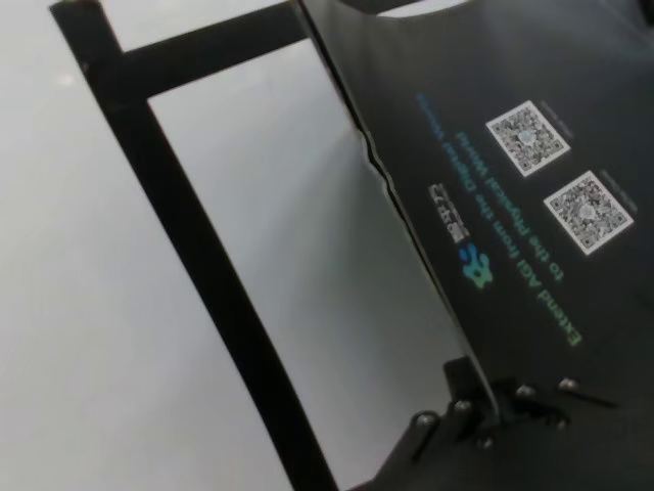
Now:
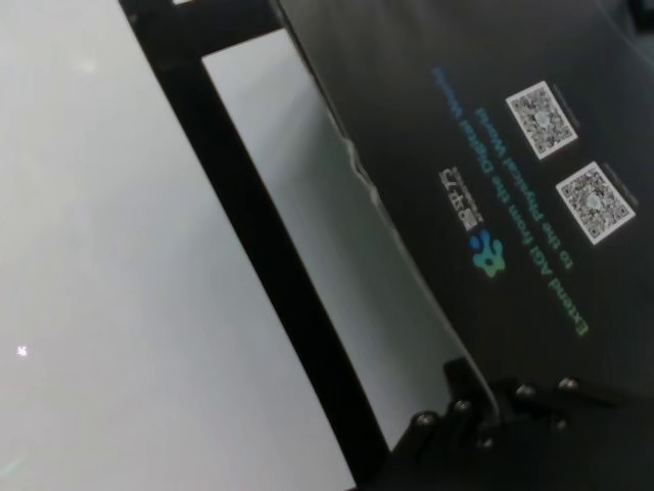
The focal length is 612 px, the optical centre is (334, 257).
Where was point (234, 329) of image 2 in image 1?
[176, 341]
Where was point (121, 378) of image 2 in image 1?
[73, 385]
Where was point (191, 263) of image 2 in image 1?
[137, 283]
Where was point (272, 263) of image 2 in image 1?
[211, 281]
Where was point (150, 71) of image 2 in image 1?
[101, 113]
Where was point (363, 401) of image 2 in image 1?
[294, 403]
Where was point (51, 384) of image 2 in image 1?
[11, 390]
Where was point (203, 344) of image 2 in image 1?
[148, 354]
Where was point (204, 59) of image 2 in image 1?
[151, 101]
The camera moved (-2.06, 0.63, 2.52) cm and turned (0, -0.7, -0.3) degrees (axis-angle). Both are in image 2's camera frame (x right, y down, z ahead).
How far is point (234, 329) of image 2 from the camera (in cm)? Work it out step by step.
Same point in image 1: (176, 341)
Lens distortion: small
Corrected for the turn = (176, 341) rotated by (0, 0.7, 0.3) degrees = (184, 340)
Shift in x = 184 − 234 = -50 px
Pixels from centre = 184 − 334 = -150 px
Depth = (focal length × move right − pixels from centre × move ahead) ÷ shift = (612 × (-2.06) − (-150) × 2.52) ÷ (-50) = (-1260.72 − (-378)) ÷ (-50) = -882.72 ÷ (-50) = 17.7 cm
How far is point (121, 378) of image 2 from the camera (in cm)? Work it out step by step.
Same point in image 1: (73, 385)
Lens distortion: small
Corrected for the turn = (73, 385) rotated by (0, 0.7, 0.3) degrees = (81, 383)
Shift in x = 81 − 121 = -40 px
Pixels from centre = 81 − 334 = -253 px
Depth = (focal length × move right − pixels from centre × move ahead) ÷ shift = (612 × (-2.06) − (-253) × 2.52) ÷ (-40) = (-1260.72 − (-637.56)) ÷ (-40) = -623.16 ÷ (-40) = 15.6 cm
